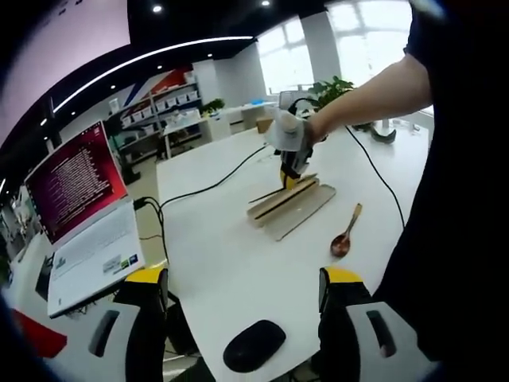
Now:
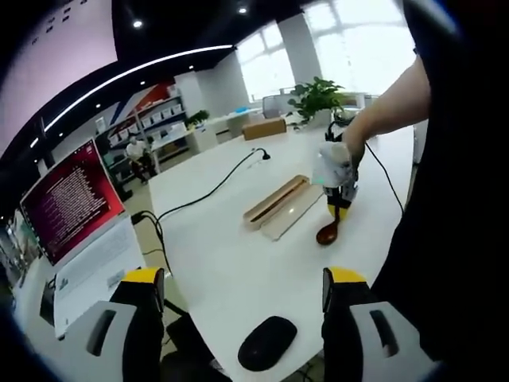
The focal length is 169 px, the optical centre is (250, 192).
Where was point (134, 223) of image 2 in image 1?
[136, 208]
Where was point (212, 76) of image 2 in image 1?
[231, 66]
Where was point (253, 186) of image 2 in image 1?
[261, 181]
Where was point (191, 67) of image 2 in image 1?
[209, 55]
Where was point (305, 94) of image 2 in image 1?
[323, 93]
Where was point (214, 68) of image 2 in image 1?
[233, 58]
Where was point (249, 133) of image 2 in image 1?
[263, 126]
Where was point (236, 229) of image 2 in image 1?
[239, 224]
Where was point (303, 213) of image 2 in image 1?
[309, 216]
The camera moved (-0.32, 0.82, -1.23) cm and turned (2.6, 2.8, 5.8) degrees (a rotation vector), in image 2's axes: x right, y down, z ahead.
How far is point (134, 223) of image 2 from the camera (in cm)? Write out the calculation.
Same point in image 1: (136, 208)
Lens distortion: too large to triangulate
Depth ≈ 34.8 cm
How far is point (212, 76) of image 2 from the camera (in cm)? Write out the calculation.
Same point in image 1: (231, 66)
Lens distortion: too large to triangulate
Depth ≈ 483.2 cm
